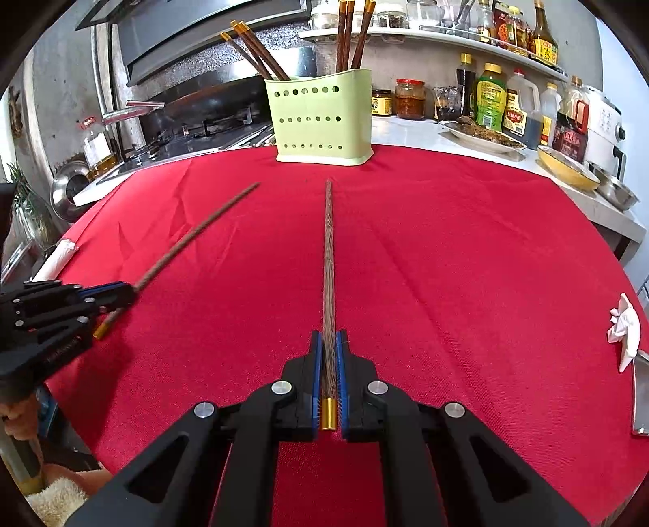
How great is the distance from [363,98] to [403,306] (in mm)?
276

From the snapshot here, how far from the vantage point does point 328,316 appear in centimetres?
14.2

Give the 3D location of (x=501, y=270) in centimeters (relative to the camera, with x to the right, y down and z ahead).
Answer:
(13.6, -0.5, 16.2)

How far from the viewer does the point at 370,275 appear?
16.9 cm

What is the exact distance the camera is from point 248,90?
51.5cm

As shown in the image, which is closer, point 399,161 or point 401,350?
point 401,350

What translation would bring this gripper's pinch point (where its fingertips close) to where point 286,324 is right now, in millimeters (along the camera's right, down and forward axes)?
(-26, -8, 17)

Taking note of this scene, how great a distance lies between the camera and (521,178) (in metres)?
0.292

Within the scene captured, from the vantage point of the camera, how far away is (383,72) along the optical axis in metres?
0.576

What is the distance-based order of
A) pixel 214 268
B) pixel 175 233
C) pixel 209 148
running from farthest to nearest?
pixel 209 148 → pixel 175 233 → pixel 214 268

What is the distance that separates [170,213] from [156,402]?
9.86 inches

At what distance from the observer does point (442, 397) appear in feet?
0.349

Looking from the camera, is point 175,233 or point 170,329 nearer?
point 170,329

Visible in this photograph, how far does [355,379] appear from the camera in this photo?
8.0cm

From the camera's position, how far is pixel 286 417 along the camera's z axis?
0.212ft

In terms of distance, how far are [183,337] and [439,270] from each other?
0.598 ft

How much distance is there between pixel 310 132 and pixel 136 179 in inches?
18.63

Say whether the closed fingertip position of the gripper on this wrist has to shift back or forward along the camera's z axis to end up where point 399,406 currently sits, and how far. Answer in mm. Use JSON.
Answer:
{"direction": "back", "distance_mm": 65}

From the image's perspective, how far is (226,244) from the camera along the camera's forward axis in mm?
208

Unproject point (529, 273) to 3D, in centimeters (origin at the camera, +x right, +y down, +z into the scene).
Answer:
(16.7, -0.3, 15.7)

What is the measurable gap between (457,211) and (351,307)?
15.9 cm

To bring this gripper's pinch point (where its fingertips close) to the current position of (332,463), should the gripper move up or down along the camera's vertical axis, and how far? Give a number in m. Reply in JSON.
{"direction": "down", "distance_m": 0.048}

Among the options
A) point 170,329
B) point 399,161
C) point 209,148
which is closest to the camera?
point 170,329

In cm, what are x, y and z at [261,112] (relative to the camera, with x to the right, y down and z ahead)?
(-20.8, -51.1, 63.6)

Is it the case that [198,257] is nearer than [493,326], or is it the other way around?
[493,326]

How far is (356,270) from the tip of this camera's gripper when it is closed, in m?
0.064

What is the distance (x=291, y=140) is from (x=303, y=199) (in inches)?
5.50
